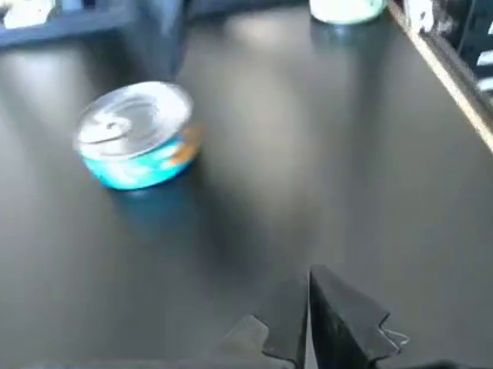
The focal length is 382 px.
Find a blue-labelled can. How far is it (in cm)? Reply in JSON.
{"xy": [138, 134], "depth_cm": 25.9}
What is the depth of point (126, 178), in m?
0.262
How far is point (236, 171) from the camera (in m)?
0.275
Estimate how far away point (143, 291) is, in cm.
22.1
